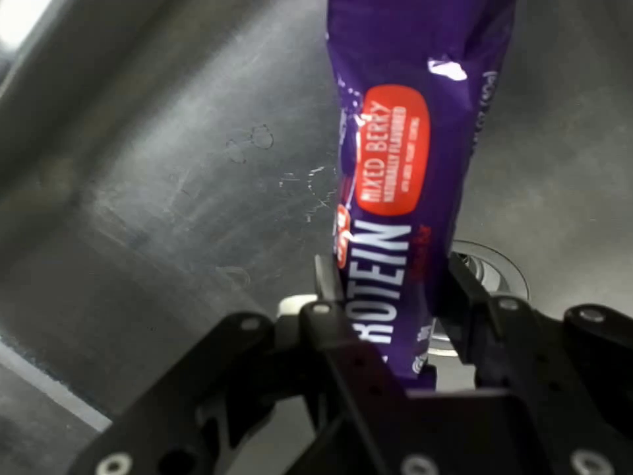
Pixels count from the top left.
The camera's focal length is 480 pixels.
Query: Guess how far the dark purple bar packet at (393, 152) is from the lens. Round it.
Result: about 13 cm
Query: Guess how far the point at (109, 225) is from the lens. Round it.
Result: about 37 cm
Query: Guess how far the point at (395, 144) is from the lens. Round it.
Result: about 12 cm
